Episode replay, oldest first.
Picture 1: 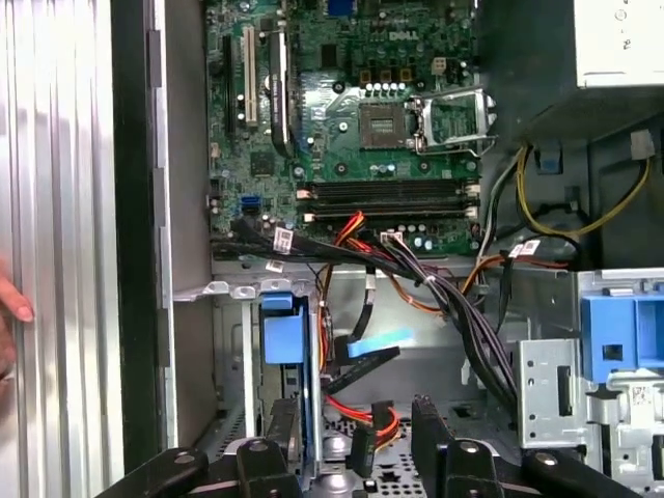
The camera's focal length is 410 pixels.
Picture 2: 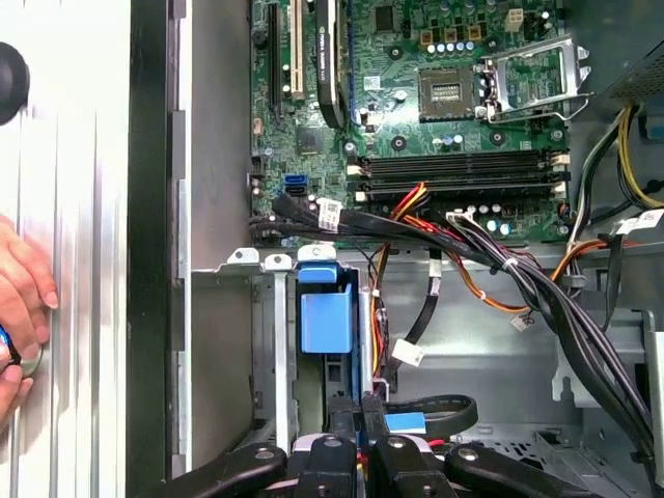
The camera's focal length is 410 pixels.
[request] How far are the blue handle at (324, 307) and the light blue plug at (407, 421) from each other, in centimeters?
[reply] Roughly 5.8 cm.
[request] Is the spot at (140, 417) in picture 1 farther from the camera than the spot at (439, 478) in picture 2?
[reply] Yes.
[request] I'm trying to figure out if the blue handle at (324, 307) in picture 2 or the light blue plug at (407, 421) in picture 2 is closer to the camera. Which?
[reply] The light blue plug.
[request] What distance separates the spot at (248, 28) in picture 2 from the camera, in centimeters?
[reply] Roughly 34.3 cm.
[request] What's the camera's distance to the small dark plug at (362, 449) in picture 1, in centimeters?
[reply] Roughly 21.0 cm.
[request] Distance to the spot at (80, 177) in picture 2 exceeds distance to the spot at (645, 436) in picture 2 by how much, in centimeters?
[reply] Roughly 19.2 cm.
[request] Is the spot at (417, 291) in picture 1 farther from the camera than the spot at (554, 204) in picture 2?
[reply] Yes.
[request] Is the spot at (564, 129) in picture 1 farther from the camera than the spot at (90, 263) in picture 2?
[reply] No.
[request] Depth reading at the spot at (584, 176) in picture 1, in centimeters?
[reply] Roughly 38.0 cm.
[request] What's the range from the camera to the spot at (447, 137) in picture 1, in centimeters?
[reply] Roughly 37.0 cm.
